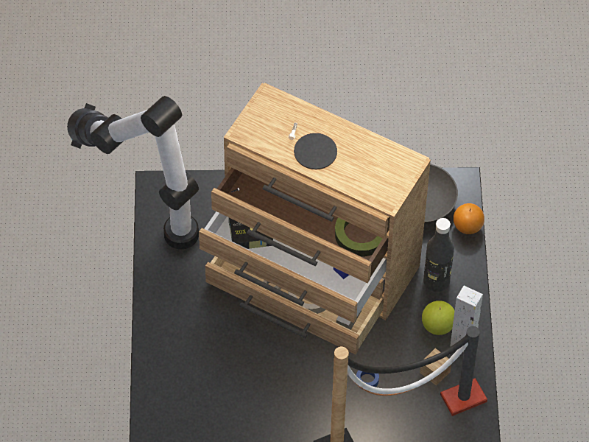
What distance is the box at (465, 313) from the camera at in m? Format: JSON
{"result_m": 4.98}

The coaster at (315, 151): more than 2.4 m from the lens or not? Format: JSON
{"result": true}

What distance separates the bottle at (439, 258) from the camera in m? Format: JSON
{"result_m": 5.09}

